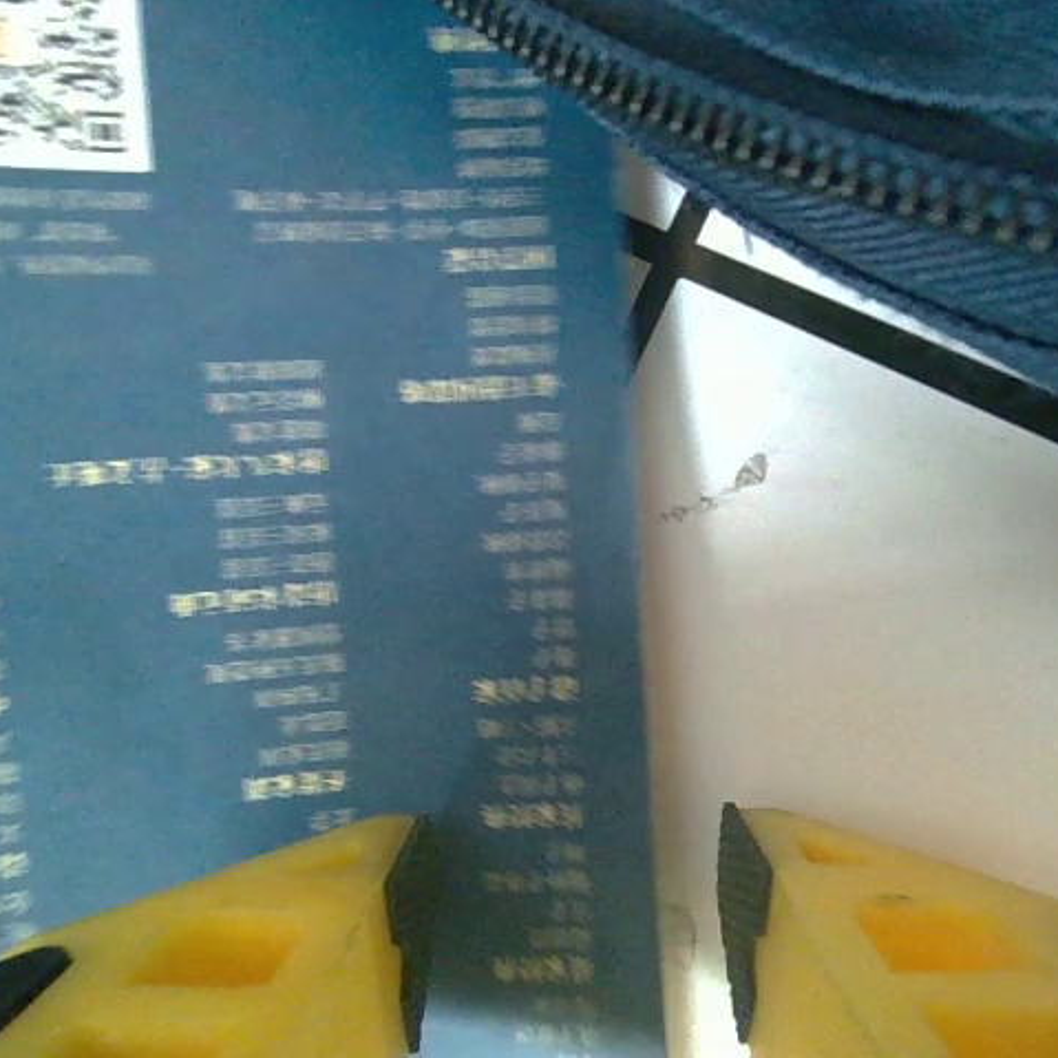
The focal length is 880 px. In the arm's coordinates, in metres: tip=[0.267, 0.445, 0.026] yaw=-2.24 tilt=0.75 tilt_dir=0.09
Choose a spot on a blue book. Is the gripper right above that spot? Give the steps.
Blue book: at (246, 551)
Where the gripper would land: (599, 847)
Gap right in the picture ≈ -0.029 m
Gap up in the picture ≈ 0.034 m
Picture right, in the arm's axes = (cos(yaw), sin(yaw)) = (cos(-2.24), sin(-2.24)) = (-0.620, -0.784)
Picture up, in the arm's axes = (-sin(yaw), cos(yaw)) = (0.784, -0.620)
Move = gap right * picture right + gap up * picture up = -0.029 * (-0.620, -0.784) + 0.034 * (0.784, -0.620) = (0.045, 0.002) m
New position = tip + move = (0.267, 0.445) + (0.045, 0.002) = (0.312, 0.447) m
Distance to move = sqrt(0.045^2 + 0.002^2) = 0.045 m
Lined up (within 0.02 m)? 0.045 >= 0.02, so no
